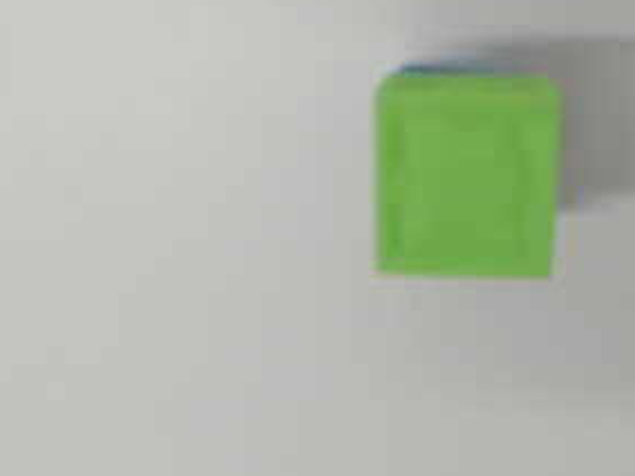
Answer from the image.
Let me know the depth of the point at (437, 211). Roughly 33.3 cm.
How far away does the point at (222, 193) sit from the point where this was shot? 44.7 cm, roughly.
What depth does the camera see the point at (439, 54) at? It's roughly 42.3 cm from the lens.
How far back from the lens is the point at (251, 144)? Depth: 44.1 cm.
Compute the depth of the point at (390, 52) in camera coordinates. The camera is 42.5 cm from the point at (390, 52).
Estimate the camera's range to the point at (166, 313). 46.2 cm from the camera.
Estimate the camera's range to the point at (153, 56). I'd estimate 43.8 cm.
